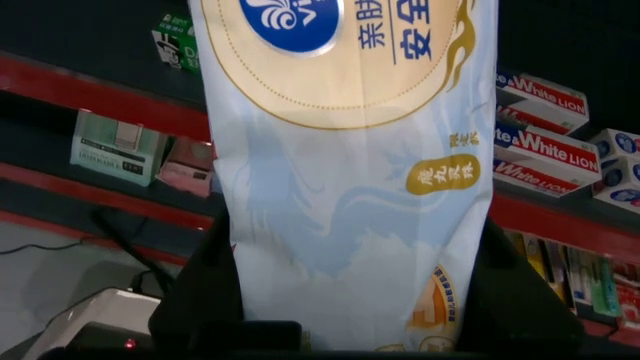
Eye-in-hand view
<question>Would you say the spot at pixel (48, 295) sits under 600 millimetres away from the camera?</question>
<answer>No</answer>
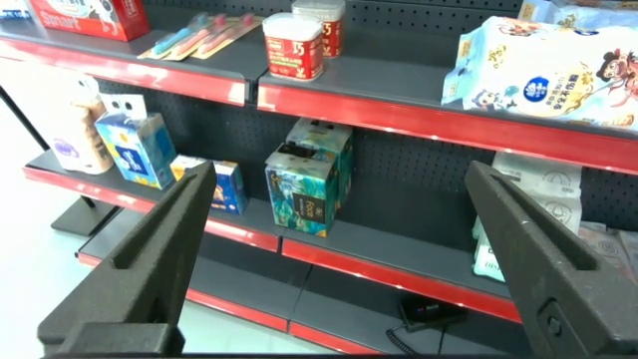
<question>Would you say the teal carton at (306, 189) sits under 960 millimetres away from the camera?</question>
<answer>Yes</answer>
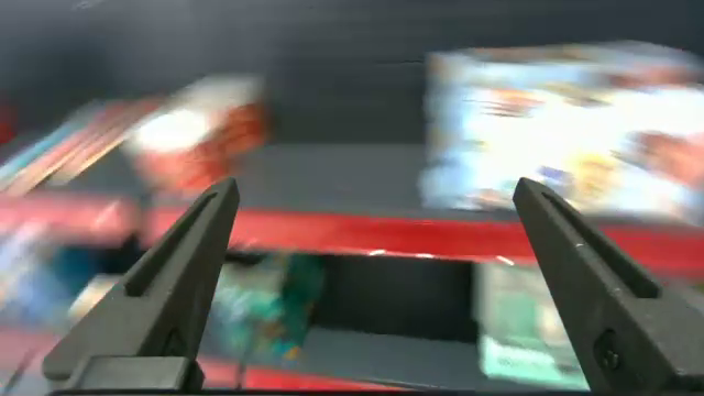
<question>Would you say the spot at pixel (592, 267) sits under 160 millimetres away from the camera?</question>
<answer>Yes</answer>
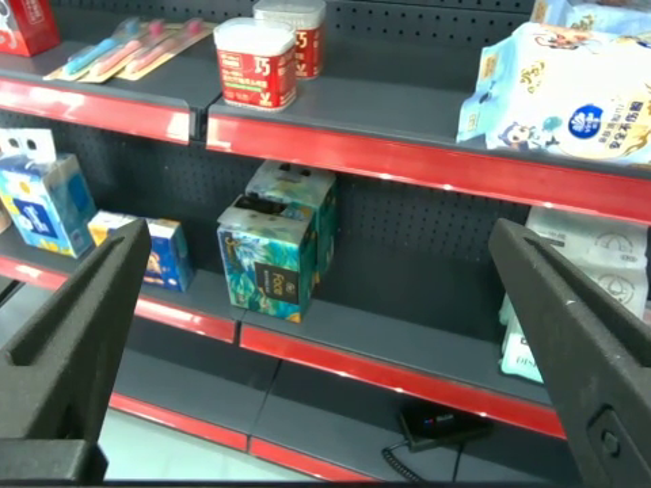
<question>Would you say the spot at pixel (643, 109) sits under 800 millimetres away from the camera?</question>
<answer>Yes</answer>
